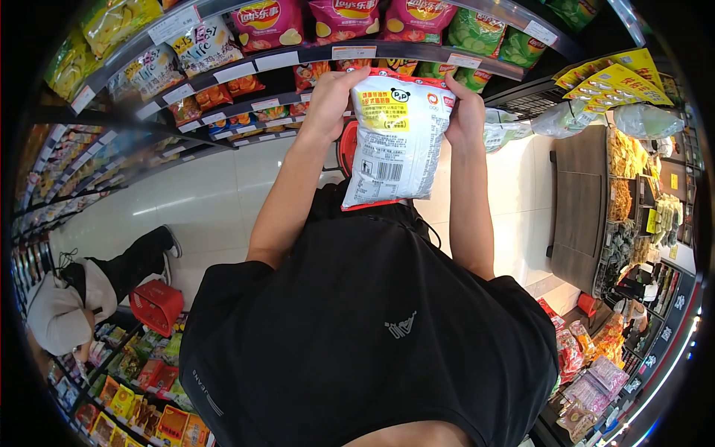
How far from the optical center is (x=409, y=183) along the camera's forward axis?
1.081 ft

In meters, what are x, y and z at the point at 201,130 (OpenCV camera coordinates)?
(-0.730, -0.448, 0.798)

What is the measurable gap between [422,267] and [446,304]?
0.223 ft

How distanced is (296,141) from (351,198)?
0.127 m

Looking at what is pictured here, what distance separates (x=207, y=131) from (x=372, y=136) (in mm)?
950

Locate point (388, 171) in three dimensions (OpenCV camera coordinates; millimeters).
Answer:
(39, -78, 311)

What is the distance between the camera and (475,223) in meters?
0.355

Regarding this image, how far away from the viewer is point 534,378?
0.138 meters

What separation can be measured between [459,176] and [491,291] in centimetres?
19.1

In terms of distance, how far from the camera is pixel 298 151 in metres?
0.282

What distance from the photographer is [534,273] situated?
67.38 inches

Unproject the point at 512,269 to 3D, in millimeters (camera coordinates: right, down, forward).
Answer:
(1432, 396, 1775)

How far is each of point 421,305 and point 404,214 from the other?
0.313 m

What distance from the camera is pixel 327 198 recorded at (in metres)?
0.536

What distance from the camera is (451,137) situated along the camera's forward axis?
0.319m

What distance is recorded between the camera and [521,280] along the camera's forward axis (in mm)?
1758

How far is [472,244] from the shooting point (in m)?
0.364
